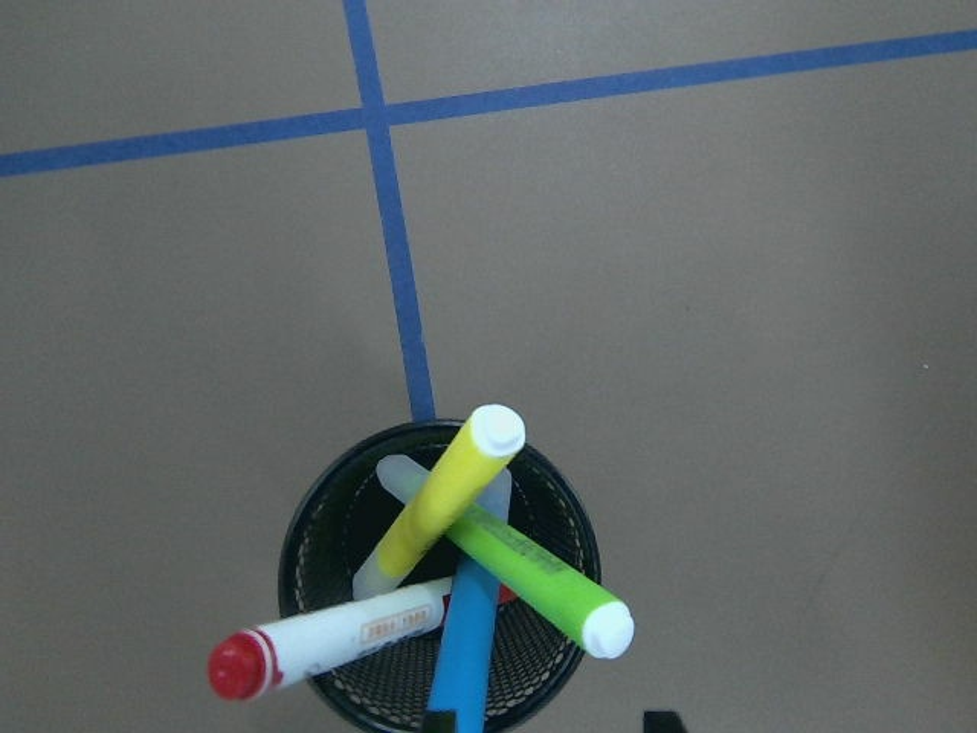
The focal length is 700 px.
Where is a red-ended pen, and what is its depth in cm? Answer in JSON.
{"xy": [328, 643], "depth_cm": 19.1}
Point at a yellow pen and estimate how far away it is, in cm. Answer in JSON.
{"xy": [446, 492], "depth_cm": 20.7}
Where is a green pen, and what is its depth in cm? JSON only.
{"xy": [538, 581], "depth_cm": 19.5}
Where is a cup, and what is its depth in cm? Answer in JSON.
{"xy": [313, 570], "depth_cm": 24.6}
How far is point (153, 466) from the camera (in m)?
0.279
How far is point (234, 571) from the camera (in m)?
0.277
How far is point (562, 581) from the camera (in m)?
0.190
